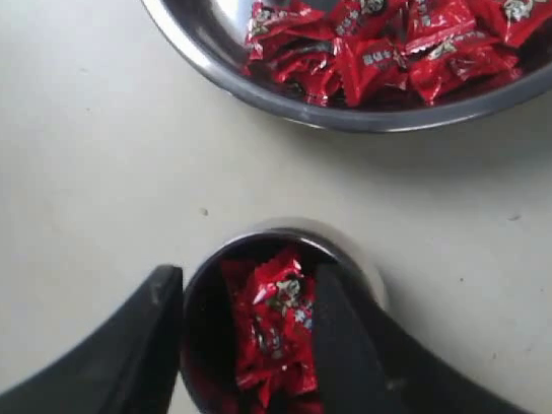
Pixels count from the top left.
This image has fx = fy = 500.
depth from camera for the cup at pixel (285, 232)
15.9 cm
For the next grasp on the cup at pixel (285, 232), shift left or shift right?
right
